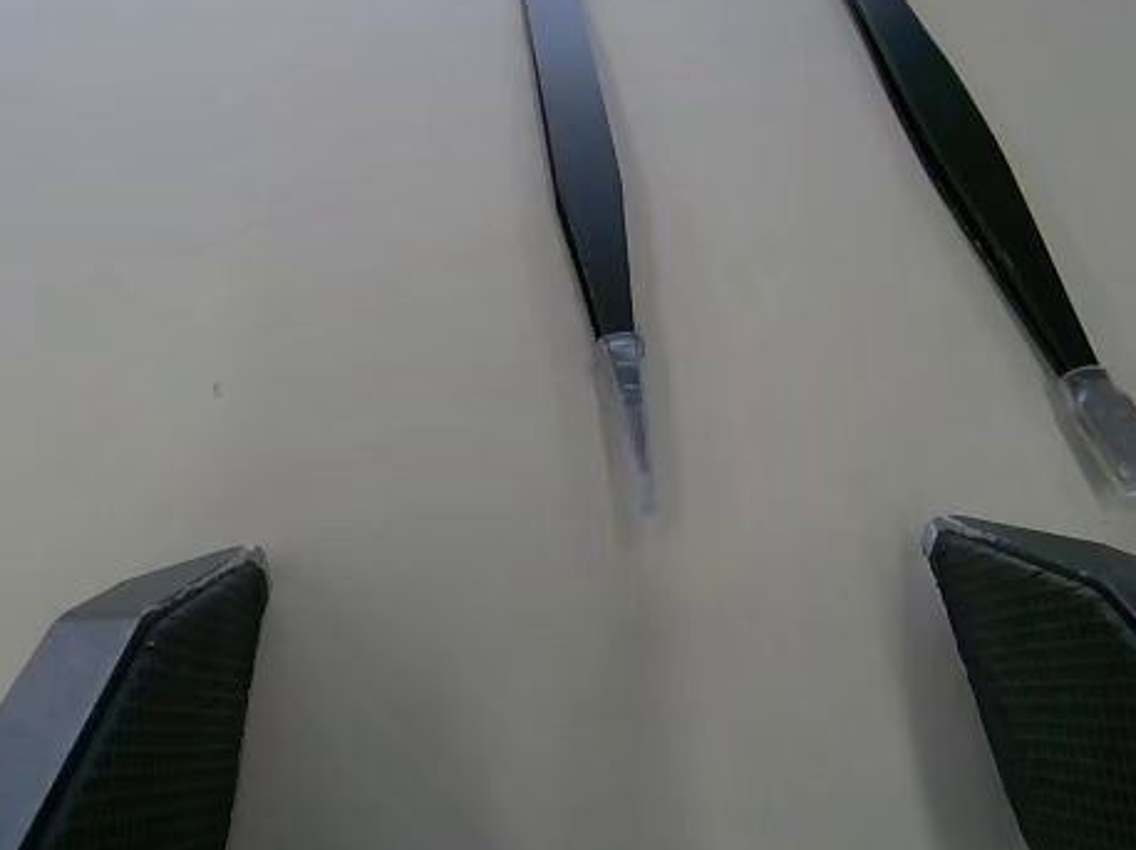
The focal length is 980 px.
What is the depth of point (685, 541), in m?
0.106
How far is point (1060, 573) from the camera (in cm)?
7.7
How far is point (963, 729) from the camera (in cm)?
9.8
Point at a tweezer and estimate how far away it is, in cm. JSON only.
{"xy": [586, 172], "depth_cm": 12.5}
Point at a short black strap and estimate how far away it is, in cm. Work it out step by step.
Position in the image: (953, 144)
Edges: (923, 163), (988, 129)
Apparent size = sqrt((988 - 923)**2 + (163 - 129)**2) = 73 px
True size ~ 1.0 cm
Distance from the camera = focal length * true size / apparent size = 980 * 1.0 / 73 = 13.4 cm
